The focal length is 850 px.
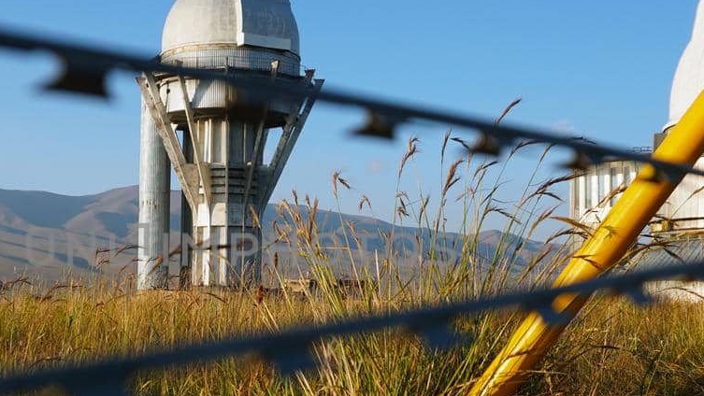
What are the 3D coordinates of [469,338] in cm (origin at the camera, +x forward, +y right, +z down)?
(98, 13, 16)

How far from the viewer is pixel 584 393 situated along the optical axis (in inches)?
133

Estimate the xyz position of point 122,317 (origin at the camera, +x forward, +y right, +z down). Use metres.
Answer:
(4.75, -1.32, 0.68)

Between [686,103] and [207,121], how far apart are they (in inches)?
447

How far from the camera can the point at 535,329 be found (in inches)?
109

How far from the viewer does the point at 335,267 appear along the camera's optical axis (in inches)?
147

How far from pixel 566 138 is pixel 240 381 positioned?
2072mm

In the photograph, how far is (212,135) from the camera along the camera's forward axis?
22265mm

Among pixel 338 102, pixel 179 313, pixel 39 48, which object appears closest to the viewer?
pixel 39 48

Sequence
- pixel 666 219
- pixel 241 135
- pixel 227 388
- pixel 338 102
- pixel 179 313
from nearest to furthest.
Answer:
pixel 338 102 < pixel 227 388 < pixel 179 313 < pixel 666 219 < pixel 241 135

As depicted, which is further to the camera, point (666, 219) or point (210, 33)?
point (210, 33)

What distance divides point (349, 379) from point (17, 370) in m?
1.60

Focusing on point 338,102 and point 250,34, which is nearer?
point 338,102

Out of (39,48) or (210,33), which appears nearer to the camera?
(39,48)

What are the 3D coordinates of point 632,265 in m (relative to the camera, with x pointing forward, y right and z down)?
(4.04, 1.24, 0.31)

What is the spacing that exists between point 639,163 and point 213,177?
68.1 ft

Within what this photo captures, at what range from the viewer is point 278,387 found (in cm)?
310

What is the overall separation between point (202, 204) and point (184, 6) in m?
5.73

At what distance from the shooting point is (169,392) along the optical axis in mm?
3340

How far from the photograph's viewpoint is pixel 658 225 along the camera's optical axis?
19.6 m

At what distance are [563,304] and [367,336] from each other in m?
0.76

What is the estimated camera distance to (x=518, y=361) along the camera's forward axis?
2772mm

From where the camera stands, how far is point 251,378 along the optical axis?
299 cm
